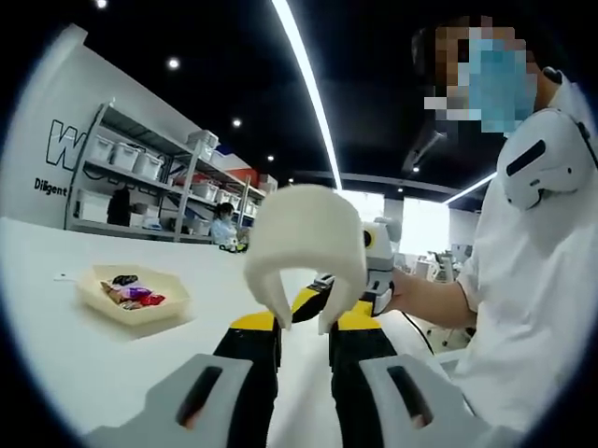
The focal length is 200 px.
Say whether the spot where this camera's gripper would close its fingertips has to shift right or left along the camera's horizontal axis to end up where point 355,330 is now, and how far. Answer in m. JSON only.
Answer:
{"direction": "right", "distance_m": 0.026}

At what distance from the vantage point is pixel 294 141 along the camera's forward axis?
12.379 feet

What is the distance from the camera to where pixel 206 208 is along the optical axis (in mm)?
3353

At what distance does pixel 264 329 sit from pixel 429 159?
15.083 feet

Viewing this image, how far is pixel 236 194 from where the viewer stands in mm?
3936

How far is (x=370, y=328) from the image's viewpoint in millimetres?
79

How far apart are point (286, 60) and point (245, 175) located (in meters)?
3.08

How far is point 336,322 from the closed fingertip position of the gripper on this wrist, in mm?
39

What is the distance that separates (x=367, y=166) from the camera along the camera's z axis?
4552 millimetres

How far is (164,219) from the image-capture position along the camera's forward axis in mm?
2331

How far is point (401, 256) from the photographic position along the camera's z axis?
503.3cm

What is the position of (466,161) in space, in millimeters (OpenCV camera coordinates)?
(3557, -1358, 3030)

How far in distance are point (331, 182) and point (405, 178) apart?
2.18m

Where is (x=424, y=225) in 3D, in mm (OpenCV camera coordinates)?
(3762, 35, 5297)

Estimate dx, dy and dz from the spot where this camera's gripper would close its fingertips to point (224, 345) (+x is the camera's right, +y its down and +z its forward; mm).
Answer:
(-31, 1, -57)

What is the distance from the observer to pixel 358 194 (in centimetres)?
605.7

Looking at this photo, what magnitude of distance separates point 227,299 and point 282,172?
5510 mm

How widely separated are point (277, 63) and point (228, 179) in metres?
2.19

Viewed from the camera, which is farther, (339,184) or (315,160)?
(339,184)

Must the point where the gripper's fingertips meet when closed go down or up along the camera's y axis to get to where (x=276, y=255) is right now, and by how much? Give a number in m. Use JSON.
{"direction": "up", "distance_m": 0.042}

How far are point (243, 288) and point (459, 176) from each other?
5.40 meters

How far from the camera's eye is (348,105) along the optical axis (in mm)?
2540

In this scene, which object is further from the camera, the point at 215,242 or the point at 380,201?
the point at 380,201

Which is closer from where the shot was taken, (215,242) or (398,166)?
(215,242)

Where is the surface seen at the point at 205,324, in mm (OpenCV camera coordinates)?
(-147, 150, 241)

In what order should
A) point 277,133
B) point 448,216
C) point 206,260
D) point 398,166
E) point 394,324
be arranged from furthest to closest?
point 448,216 → point 398,166 → point 277,133 → point 206,260 → point 394,324

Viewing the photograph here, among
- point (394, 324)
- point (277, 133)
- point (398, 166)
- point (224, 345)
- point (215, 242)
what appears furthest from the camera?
point (398, 166)
